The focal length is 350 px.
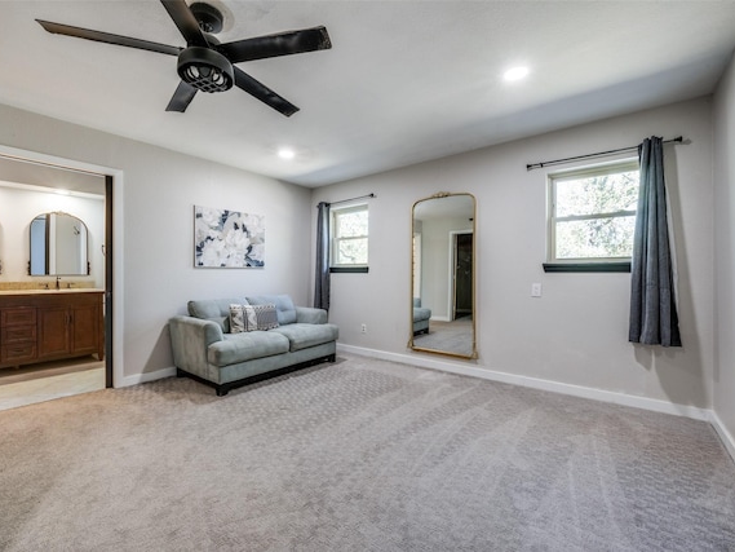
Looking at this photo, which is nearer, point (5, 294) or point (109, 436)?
point (109, 436)

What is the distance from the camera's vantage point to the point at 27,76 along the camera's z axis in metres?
2.42

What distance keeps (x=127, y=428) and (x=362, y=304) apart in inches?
120

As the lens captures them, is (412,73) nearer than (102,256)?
Yes

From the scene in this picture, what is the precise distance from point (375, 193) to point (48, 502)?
13.8 feet

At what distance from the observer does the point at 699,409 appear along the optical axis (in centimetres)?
279

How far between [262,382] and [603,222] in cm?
364

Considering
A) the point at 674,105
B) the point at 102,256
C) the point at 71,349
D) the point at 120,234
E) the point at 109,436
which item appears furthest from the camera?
the point at 102,256

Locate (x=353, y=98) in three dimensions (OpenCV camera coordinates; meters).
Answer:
(-0.12, -1.41, 2.77)

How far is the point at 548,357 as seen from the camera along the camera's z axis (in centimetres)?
346

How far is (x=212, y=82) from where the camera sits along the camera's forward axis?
1.87m

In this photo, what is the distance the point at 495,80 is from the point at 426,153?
5.05ft

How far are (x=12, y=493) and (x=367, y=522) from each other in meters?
1.84

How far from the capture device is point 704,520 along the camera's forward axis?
1659 millimetres

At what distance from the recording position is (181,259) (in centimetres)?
399

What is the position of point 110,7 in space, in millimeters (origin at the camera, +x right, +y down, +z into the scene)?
(-1346, -1405, 1795)

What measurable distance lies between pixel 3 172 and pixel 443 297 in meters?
5.29

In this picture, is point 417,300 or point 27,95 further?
point 417,300

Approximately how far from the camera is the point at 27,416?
2733 mm

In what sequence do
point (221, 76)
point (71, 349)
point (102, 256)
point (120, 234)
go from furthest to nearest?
point (102, 256) > point (71, 349) > point (120, 234) > point (221, 76)

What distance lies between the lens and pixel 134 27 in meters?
1.95

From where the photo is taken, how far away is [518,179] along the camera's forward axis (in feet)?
12.0

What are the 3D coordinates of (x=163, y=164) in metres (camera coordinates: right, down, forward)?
(-2.27, -1.23, 3.83)
